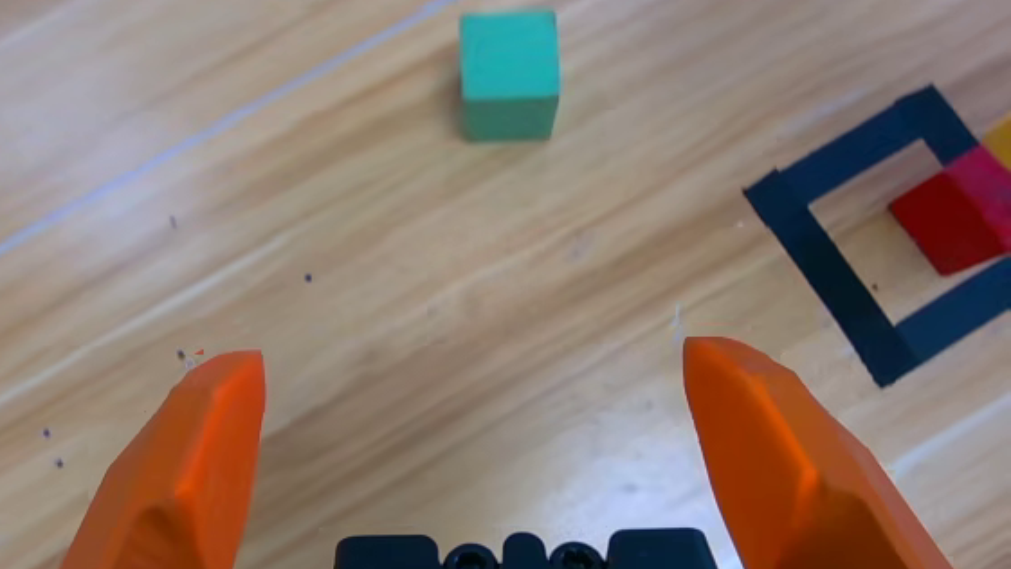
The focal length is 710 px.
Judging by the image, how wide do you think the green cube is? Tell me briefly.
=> Something like 1.6 inches.
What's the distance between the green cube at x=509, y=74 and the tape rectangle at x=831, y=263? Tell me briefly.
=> About 6.4 inches apart.
